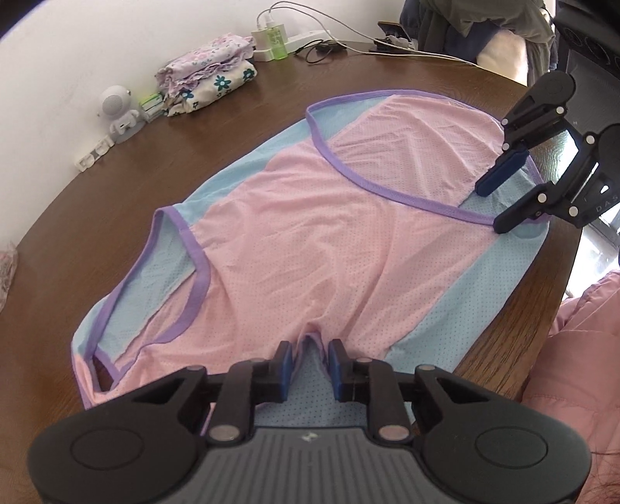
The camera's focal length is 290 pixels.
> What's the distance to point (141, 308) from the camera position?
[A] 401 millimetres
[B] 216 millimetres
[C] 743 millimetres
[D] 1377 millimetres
[B]
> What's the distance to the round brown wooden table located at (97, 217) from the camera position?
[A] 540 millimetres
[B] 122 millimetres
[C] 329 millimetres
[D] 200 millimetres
[C]
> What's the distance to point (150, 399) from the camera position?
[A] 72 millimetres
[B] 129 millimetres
[A]
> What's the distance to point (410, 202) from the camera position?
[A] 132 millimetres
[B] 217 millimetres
[B]
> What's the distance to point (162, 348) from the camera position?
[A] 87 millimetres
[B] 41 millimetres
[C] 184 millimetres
[C]
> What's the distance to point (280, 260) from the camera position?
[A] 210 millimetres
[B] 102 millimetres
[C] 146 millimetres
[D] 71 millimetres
[A]
